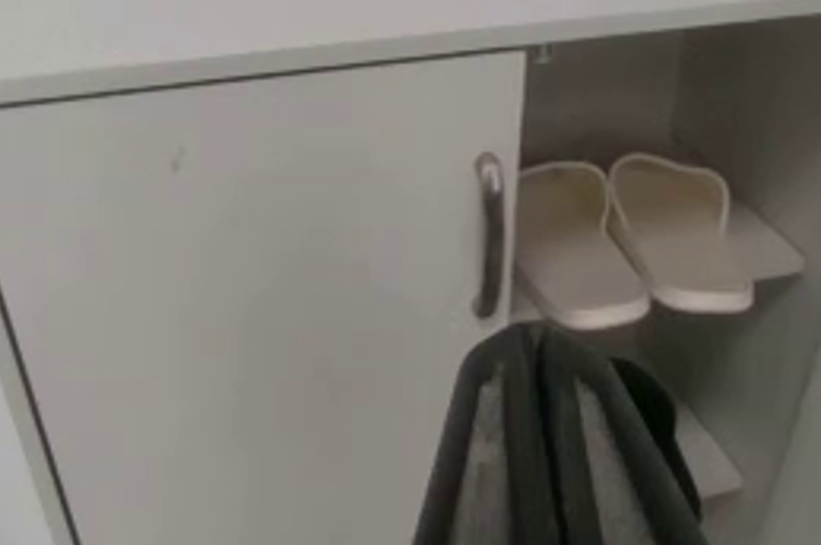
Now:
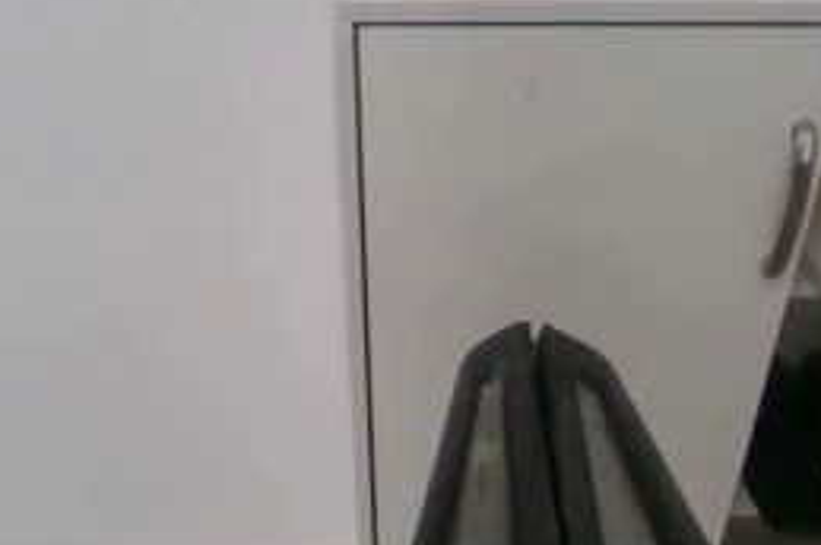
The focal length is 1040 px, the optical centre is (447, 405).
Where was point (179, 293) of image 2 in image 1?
out of view
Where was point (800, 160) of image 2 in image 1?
[490, 191]
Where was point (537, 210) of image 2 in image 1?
[211, 288]
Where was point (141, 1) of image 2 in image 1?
out of view
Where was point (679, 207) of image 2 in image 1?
[370, 260]
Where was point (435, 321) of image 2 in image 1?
[114, 419]
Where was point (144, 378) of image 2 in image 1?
out of view
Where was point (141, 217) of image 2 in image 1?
out of view
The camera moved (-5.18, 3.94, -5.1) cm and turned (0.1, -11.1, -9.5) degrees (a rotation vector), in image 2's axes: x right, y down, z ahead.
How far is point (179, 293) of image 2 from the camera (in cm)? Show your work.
Same point in image 1: out of view, so can't triangulate
Depth by eye ≈ 89.4 cm
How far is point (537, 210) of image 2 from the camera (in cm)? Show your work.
Same point in image 1: (211, 288)
Lens distortion: small
Without the rotation = (211, 288) rotated by (-0.1, 11.1, 9.5) degrees = (437, 272)
Disparity in x = 437 - 537 = -100 px
Pixels from centre = 437 - 447 = -10 px
Depth = (focal length · move right - pixels from centre · move ahead) / disparity = (1040 · (-5.18) - (-10) · (-5.1)) / (-100) = (-5387.2 - 51) / (-100) = -5438.2 / (-100) = 54.4 cm
